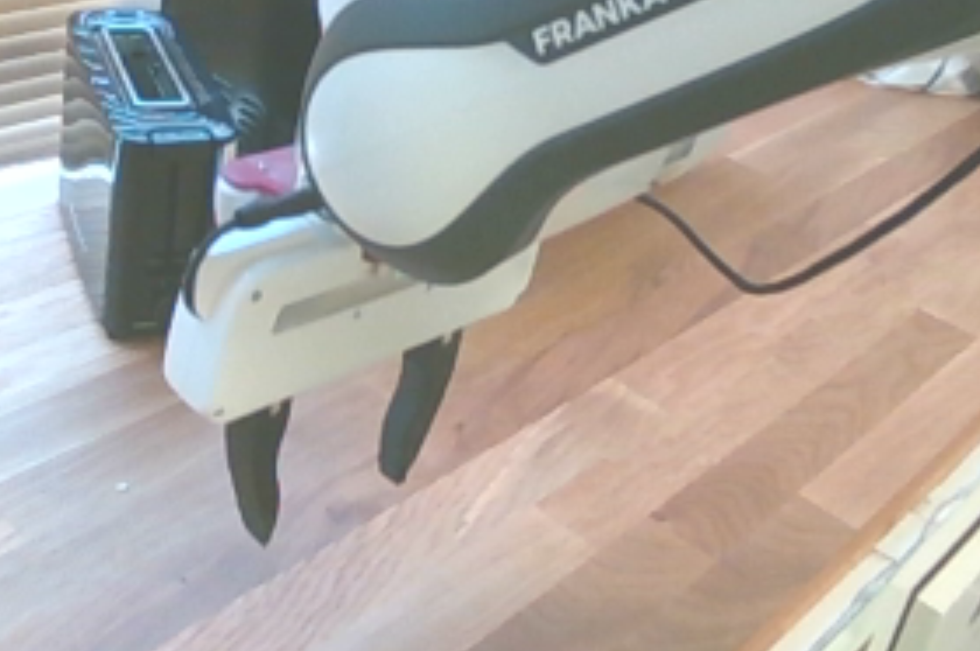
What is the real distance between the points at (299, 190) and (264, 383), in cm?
8.6
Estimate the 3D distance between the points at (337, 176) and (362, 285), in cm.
17.5
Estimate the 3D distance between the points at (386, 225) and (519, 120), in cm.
6.1
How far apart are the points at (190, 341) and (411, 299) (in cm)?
11.2
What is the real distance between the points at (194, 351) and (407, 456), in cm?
18.0
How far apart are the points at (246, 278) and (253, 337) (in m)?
0.032
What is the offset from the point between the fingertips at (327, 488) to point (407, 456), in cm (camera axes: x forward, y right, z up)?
1.7, 4.0, 1.2
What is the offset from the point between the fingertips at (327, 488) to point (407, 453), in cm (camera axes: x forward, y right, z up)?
1.5, 4.0, 1.4
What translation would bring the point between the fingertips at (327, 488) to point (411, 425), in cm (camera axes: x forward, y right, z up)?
0.6, 4.2, 3.0
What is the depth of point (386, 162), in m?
0.441
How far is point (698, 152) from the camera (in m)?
0.530
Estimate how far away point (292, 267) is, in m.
0.580
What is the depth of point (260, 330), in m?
0.585
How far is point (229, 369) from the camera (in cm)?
58.2
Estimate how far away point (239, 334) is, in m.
0.576
